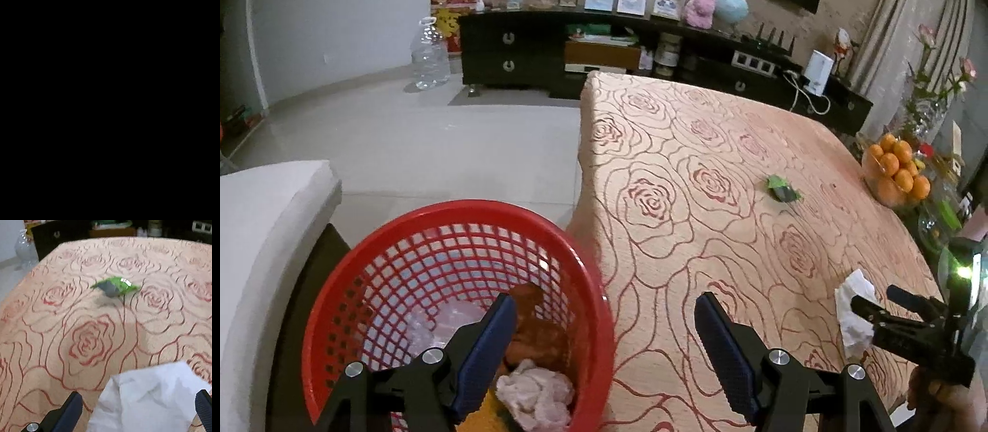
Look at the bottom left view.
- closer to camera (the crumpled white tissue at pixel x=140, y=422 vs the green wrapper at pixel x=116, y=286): the crumpled white tissue
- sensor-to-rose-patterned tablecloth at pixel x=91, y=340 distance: 20 cm
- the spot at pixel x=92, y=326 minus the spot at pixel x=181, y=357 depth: 5 cm
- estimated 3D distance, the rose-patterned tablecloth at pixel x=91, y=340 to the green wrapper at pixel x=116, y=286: 9 cm
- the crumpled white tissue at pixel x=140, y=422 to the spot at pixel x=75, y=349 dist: 12 cm
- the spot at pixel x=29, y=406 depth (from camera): 15 cm
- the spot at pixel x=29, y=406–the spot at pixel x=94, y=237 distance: 138 cm
